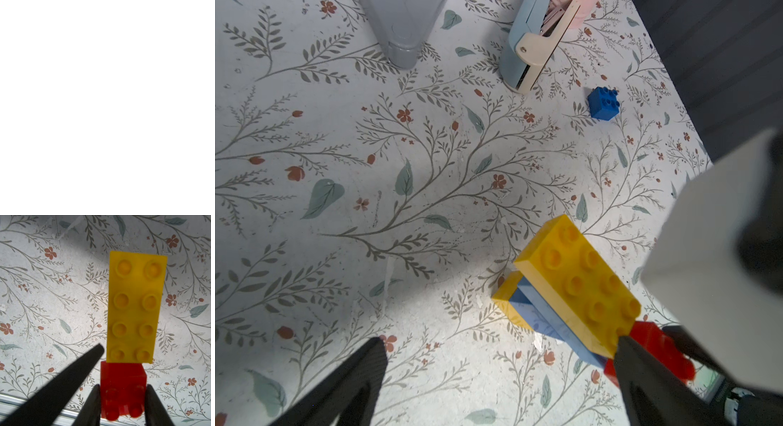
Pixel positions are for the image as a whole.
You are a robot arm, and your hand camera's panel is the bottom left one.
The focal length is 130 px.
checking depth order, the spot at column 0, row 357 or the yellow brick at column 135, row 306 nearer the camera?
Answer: yellow brick at column 135, row 306
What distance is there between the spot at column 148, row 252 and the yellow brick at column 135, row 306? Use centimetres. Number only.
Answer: 13.0
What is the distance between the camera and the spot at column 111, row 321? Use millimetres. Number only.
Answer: 77
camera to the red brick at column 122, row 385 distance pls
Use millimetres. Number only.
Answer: 84
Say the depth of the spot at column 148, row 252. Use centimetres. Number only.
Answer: 16.7
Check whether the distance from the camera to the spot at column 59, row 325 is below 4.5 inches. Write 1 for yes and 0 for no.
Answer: 0
